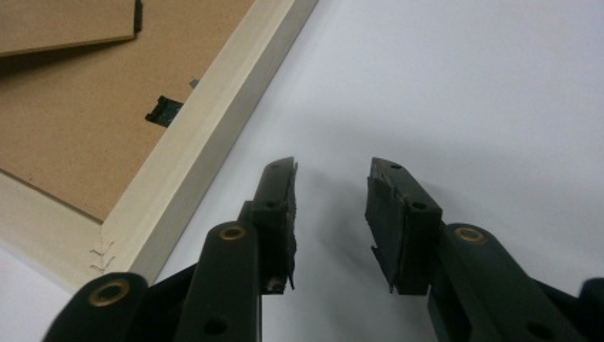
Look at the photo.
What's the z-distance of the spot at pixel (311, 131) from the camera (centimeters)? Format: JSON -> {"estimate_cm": 14.7}
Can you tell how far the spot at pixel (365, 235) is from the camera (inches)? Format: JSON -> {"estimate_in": 4.8}
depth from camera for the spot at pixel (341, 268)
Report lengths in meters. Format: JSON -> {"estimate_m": 0.118}
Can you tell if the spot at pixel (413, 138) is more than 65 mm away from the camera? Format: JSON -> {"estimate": true}
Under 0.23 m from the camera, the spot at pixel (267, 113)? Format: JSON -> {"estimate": true}
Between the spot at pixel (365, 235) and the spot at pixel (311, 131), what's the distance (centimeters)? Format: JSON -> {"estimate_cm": 5.5}
